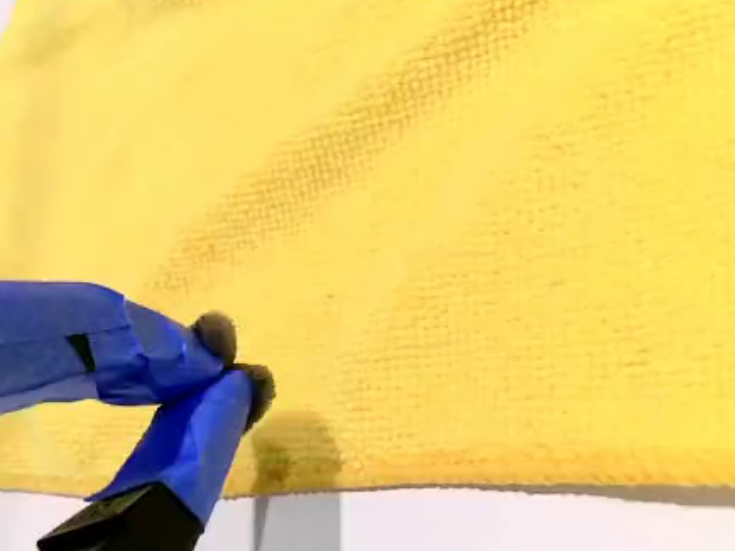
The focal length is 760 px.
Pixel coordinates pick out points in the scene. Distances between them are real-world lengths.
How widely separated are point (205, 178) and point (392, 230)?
0.067m

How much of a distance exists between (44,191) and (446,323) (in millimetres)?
172

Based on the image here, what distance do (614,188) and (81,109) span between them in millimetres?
191

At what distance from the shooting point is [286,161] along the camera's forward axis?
18.4 centimetres

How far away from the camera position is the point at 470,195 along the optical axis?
149 millimetres

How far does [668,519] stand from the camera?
117mm

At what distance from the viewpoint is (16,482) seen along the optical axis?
0.686 feet

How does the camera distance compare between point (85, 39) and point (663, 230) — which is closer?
point (663, 230)

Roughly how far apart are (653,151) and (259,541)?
10.6 centimetres

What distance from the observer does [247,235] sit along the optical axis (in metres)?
0.185

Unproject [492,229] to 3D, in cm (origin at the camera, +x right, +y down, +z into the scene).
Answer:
(2.3, -0.9, 14.3)

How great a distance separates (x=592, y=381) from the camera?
12.7cm

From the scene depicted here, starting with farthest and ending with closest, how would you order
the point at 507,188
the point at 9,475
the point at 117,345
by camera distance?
1. the point at 9,475
2. the point at 507,188
3. the point at 117,345

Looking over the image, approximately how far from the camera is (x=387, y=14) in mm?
180

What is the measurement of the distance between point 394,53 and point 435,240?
1.97 inches

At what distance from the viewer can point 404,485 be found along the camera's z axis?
0.464 ft

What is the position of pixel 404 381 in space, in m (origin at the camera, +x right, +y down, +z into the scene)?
(0.007, 0.020, 0.145)

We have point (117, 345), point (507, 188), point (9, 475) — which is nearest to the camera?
point (117, 345)

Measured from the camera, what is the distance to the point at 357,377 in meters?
0.151

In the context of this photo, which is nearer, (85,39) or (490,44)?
(490,44)

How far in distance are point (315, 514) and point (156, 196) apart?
0.107 metres

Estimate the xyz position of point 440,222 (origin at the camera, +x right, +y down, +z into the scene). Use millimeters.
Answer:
(14, -10, 152)
